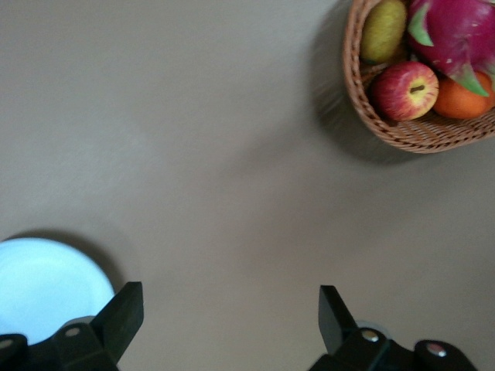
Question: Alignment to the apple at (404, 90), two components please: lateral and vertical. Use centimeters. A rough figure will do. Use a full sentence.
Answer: In the plane at right angles to the fingers, the tool must move to align with the apple at (404, 90) by 19cm to the right and 16cm up.

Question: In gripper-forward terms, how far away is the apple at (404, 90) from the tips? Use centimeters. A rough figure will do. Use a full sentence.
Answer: Looking down the gripper's axis, the fingertips are behind the apple at (404, 90) by 20cm.

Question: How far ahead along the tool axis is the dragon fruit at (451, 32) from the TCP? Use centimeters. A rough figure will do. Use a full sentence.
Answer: The approach depth from the fingertips to the dragon fruit at (451, 32) is about 17cm.

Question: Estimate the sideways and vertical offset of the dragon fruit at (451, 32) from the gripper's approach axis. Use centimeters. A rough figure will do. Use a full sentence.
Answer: To center the dragon fruit at (451, 32) on the tool axis, the gripper moves 22cm to the right and 21cm up.

